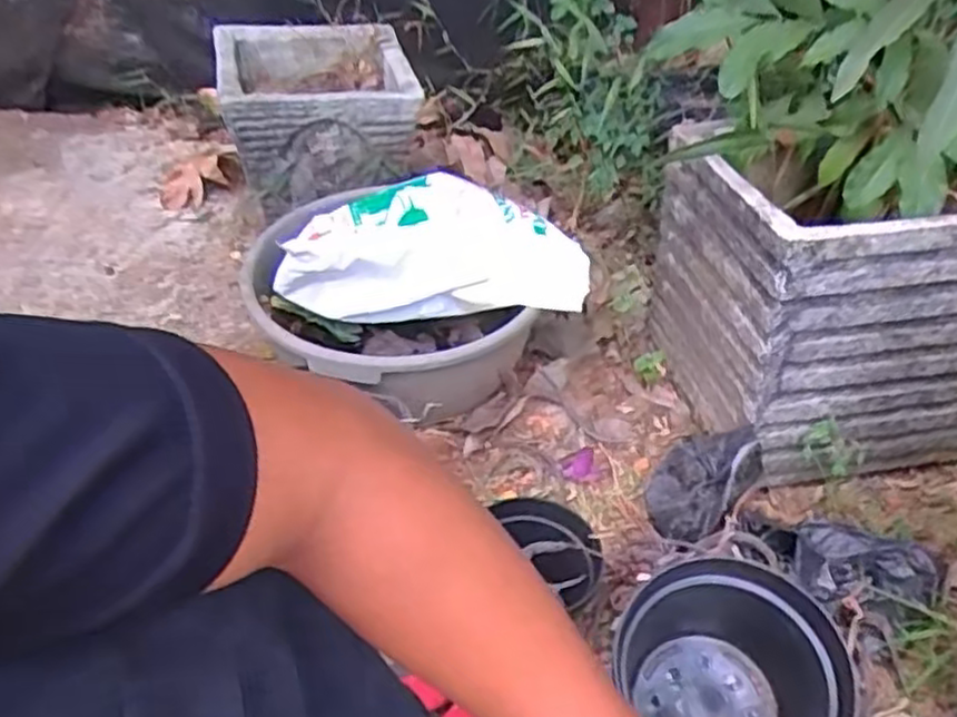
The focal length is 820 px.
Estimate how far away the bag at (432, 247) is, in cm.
106.1
